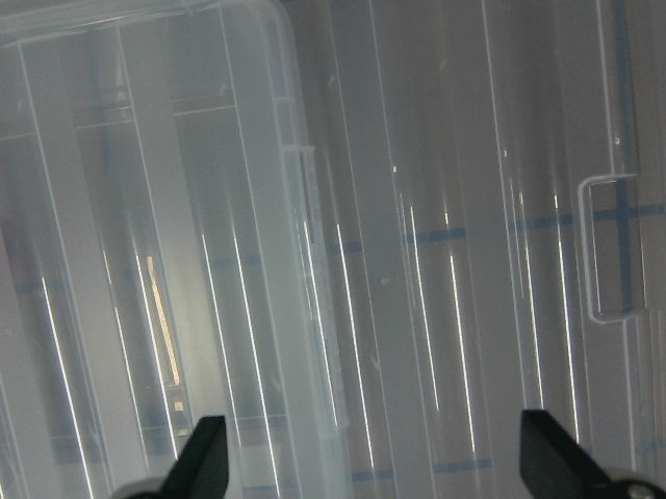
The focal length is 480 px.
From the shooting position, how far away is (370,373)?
490mm

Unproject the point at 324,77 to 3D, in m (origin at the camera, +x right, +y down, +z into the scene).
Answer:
(-0.009, -0.160, 0.445)

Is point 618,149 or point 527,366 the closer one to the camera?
point 618,149

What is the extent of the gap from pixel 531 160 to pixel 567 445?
1.243 ft

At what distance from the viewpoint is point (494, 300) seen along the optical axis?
47.5 cm

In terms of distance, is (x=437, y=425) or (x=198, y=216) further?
(x=437, y=425)

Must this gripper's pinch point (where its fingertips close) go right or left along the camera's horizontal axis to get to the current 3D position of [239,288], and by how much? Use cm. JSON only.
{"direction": "left", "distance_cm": 10.4}

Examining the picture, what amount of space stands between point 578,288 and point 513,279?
0.064 meters

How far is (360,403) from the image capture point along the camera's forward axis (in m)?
0.495

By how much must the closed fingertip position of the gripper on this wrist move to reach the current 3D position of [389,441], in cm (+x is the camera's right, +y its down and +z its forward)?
(4.5, 13.9, 34.0)

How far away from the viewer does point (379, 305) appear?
1.571 ft

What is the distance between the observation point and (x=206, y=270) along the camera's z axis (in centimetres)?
47.0

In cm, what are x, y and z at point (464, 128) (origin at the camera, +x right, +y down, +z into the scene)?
(12.1, -11.5, 45.0)

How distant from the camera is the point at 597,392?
0.486m

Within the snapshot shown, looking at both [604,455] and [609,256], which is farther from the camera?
[604,455]

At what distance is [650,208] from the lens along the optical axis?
457 mm

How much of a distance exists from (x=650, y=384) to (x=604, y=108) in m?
0.277

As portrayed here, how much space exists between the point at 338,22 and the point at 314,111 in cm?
8.1

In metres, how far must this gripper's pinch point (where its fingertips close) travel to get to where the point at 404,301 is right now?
0.322

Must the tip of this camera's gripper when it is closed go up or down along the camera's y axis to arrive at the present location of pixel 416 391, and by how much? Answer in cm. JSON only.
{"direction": "down", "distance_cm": 8.5}

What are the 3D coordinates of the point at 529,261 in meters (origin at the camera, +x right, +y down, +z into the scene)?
(0.189, 0.010, 0.468)

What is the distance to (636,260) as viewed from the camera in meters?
0.465

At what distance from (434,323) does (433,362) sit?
1.58 inches

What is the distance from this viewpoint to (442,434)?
49.8cm

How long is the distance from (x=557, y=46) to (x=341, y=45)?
0.640 feet
